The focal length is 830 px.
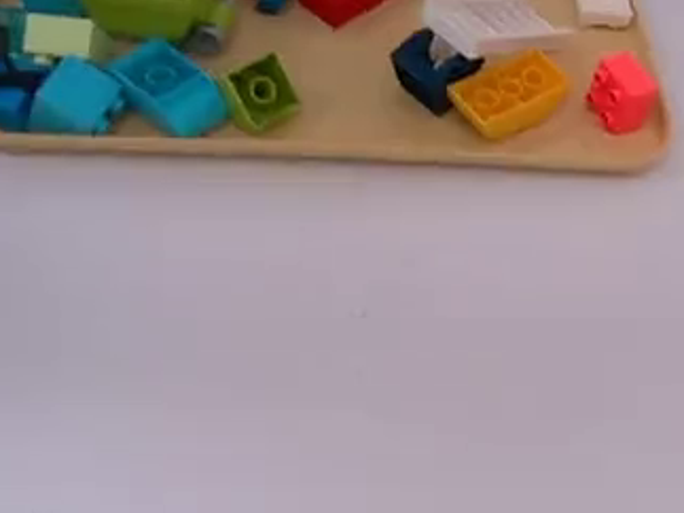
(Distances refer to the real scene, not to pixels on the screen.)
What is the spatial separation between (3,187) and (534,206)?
0.261 metres

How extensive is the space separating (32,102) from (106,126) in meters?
0.035

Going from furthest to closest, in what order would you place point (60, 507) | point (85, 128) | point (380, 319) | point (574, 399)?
point (85, 128), point (380, 319), point (574, 399), point (60, 507)

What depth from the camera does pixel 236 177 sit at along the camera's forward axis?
0.432 m

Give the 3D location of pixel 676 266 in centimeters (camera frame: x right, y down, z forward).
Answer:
(17.1, 0.5, 40.6)

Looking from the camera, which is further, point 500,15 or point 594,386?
point 500,15

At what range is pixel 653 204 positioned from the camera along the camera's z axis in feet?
1.407

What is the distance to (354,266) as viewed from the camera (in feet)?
1.320

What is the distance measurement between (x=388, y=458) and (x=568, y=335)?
0.104 m

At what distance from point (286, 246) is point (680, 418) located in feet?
0.659

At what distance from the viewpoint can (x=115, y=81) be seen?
43.2 centimetres

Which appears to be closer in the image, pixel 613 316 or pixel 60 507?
pixel 60 507

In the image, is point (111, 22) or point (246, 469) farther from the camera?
point (111, 22)

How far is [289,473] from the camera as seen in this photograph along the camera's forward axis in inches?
13.50

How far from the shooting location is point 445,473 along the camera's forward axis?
34.3cm

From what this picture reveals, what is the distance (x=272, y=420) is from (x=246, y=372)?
2.6cm

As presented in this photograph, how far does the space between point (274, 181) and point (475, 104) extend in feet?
0.369

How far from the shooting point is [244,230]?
0.414m

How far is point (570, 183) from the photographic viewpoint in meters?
0.436

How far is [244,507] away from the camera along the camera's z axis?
13.20 inches

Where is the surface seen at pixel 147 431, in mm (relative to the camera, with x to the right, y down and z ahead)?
(-78, 71, 354)

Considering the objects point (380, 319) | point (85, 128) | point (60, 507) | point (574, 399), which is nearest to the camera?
point (60, 507)

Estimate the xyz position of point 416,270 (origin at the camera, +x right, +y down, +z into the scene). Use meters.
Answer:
(0.036, 0.007, 0.401)
